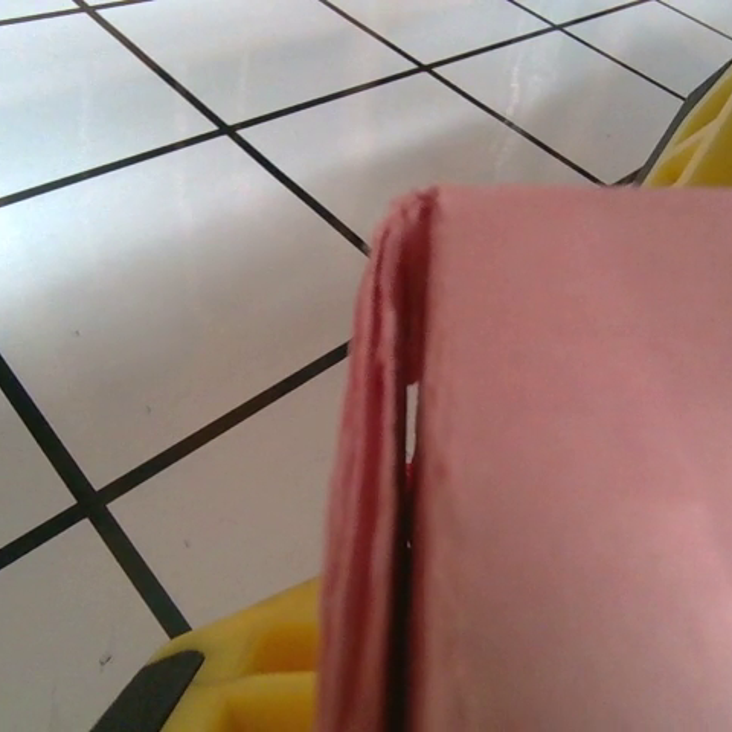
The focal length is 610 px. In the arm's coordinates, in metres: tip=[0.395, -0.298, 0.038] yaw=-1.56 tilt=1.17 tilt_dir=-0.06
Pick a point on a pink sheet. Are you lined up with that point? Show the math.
Pink sheet: at (731, 305)
Spot straight below the gripper: (407, 589)
Gap right in the image ~ 0.032 m
Gap up in the image ~ 0.020 m
Image right, in the arm's axes = (cos(yaw), sin(yaw)) = (cos(-1.56), sin(-1.56)) = (0.011, -1.000)
Image up, in the arm's axes = (-sin(yaw), cos(yaw)) = (1.000, 0.011)
Move = gap right * image right + gap up * image up = 0.032 * (0.011, -1.000) + 0.020 * (1.000, 0.011) = (0.020, -0.032) m
Goal = tip + move = (0.395, -0.298) + (0.020, -0.032) = (0.415, -0.330) m
Distance to move = sqrt(0.020**2 + (-0.032)**2) = 0.038 m
Lined up (within 0.02 m)? 0.038 >= 0.02, so no
